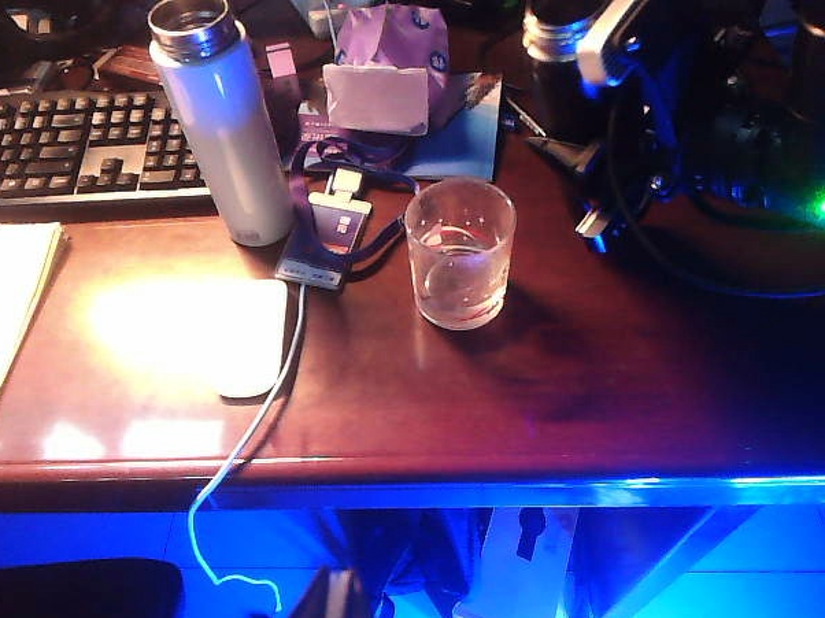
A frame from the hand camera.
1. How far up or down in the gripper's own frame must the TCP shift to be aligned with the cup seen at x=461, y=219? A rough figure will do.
Down: 8 cm
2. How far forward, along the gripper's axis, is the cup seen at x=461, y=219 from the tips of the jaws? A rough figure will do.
40 cm
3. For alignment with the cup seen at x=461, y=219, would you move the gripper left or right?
Right
